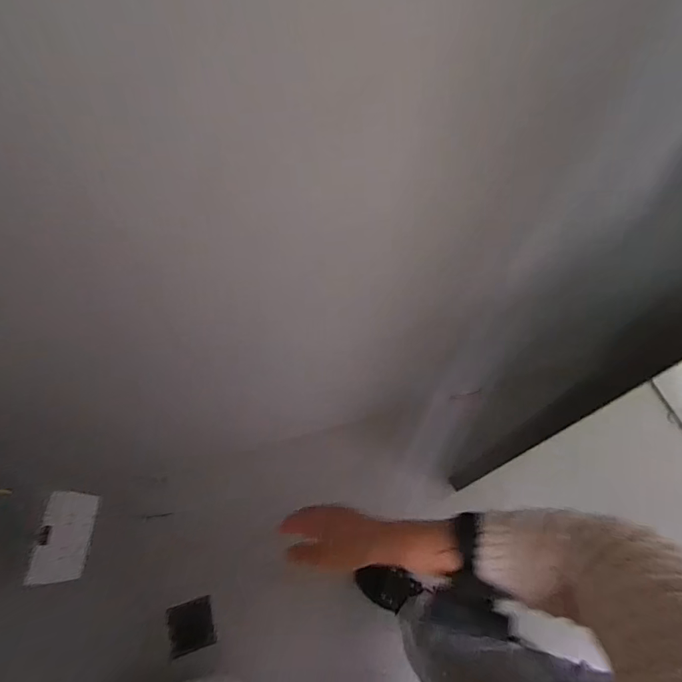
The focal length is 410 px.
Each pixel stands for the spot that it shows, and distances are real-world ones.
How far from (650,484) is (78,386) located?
4.379 feet

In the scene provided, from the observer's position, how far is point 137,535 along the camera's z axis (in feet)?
2.780

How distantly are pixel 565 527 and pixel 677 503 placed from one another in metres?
1.023

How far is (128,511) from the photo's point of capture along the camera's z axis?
0.816m

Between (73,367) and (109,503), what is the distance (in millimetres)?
321

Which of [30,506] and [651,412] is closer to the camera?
[30,506]

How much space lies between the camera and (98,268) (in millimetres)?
644

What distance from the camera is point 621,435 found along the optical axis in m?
1.145

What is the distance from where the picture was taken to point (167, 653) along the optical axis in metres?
0.907

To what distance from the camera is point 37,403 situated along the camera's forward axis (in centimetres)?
54.4

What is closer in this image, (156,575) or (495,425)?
(156,575)

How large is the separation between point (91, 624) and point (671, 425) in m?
1.446

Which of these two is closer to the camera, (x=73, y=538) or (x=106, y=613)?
(x=73, y=538)

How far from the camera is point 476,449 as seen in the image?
108.2 centimetres

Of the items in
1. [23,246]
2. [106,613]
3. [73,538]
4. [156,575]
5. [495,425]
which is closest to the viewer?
[23,246]

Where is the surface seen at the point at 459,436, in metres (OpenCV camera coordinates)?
(0.311, 0.250, 1.083)

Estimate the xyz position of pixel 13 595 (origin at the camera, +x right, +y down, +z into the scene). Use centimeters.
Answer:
(-42.0, 32.6, 53.1)

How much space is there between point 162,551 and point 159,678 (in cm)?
27.3

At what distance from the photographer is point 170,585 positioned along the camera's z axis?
3.011 feet

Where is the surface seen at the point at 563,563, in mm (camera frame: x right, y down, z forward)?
(175, 175, 326)

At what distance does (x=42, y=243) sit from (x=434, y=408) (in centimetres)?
86.7

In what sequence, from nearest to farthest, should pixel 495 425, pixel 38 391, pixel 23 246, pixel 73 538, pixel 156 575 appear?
1. pixel 23 246
2. pixel 38 391
3. pixel 73 538
4. pixel 156 575
5. pixel 495 425

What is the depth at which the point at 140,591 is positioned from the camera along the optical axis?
0.868m
